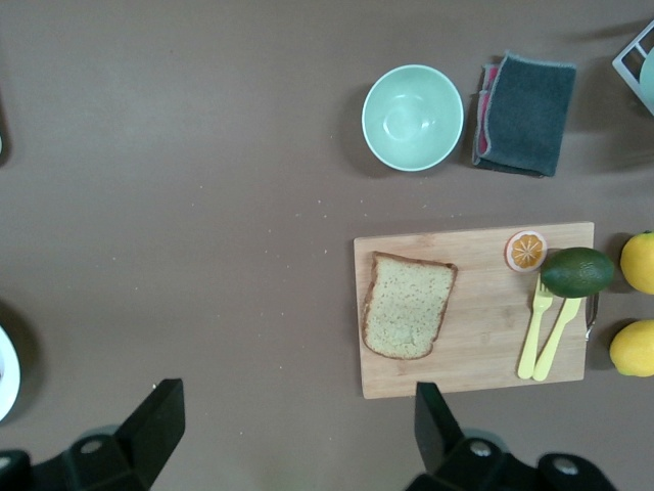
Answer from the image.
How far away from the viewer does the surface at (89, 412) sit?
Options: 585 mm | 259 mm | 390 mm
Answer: 585 mm
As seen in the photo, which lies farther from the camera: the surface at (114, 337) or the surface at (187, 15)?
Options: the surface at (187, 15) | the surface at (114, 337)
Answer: the surface at (114, 337)
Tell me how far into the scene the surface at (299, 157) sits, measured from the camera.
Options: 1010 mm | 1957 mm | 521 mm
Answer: 521 mm
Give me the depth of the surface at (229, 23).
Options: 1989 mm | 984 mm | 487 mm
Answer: 487 mm
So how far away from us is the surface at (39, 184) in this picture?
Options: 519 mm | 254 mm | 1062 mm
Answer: 519 mm
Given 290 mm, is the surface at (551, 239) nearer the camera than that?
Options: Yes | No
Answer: No
